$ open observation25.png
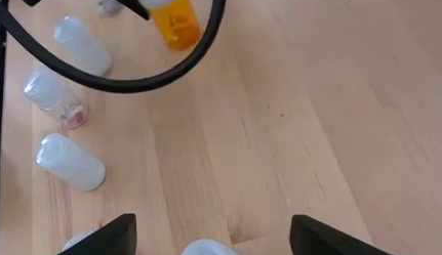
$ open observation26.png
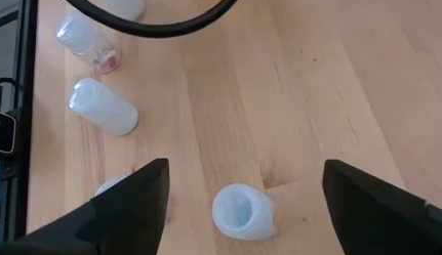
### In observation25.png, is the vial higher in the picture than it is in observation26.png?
no

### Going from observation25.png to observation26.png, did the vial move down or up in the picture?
up

